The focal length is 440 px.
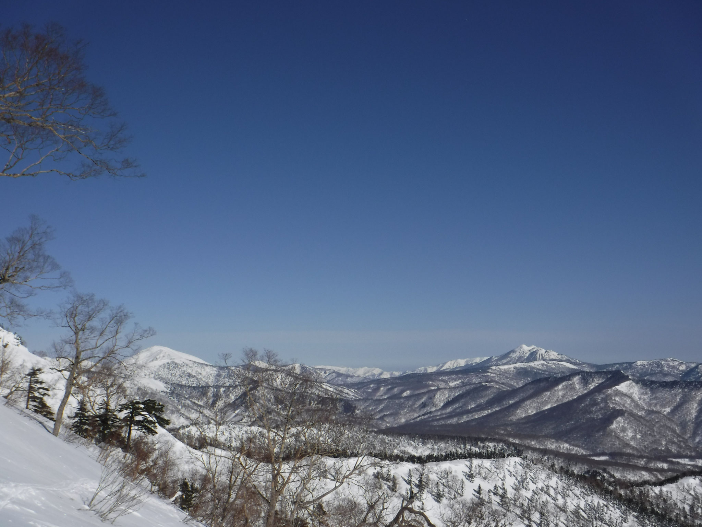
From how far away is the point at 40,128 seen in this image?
29.3 ft

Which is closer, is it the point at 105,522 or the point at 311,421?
the point at 105,522

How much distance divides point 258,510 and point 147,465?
739 centimetres

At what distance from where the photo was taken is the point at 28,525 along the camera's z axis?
491cm

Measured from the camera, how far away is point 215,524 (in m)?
16.7

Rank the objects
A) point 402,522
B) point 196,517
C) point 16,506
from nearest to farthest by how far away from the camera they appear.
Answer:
point 16,506
point 402,522
point 196,517

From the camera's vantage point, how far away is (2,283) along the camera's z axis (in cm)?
1436

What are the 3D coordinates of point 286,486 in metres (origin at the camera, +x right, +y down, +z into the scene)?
(-2.92, 10.05, 19.80)

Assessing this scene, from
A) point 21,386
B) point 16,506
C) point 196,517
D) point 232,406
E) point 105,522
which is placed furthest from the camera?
point 21,386

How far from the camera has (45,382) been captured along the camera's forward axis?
124ft

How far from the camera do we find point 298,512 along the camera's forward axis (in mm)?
18375

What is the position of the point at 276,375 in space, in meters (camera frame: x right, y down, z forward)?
(-2.96, 4.44, 17.41)

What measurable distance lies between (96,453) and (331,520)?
1195 centimetres

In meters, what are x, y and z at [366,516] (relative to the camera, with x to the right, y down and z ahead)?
(0.45, 7.48, 12.97)

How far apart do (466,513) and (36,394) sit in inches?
1423

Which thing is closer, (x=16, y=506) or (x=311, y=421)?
(x=16, y=506)

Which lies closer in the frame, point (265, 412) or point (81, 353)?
point (265, 412)

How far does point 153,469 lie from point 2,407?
1427cm

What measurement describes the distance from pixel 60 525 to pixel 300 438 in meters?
13.5

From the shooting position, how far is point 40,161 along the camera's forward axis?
368 inches

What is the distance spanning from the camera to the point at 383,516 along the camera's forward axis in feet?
50.5

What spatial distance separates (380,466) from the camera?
1825 cm

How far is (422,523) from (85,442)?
52.7 feet
